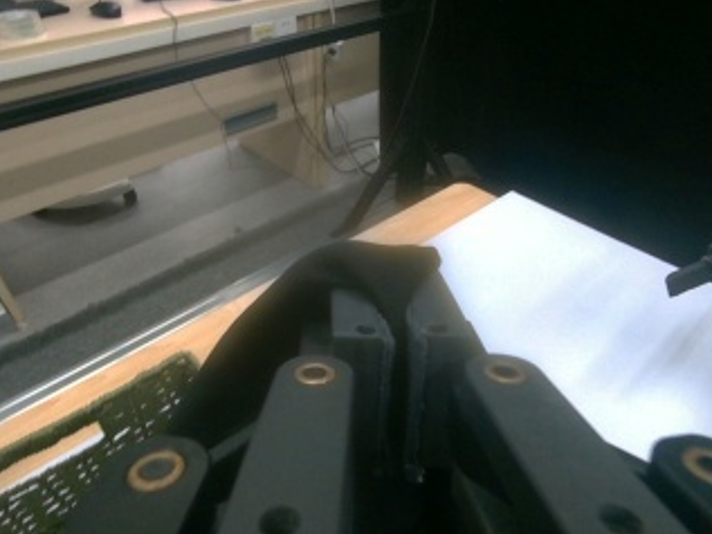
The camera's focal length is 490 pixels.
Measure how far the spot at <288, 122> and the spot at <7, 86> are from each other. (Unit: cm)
87.1

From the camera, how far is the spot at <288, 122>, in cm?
174.6

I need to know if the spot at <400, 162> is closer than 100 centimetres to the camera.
no

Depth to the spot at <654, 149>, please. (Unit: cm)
122.1

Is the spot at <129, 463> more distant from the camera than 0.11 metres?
no

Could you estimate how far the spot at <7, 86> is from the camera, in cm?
110.8

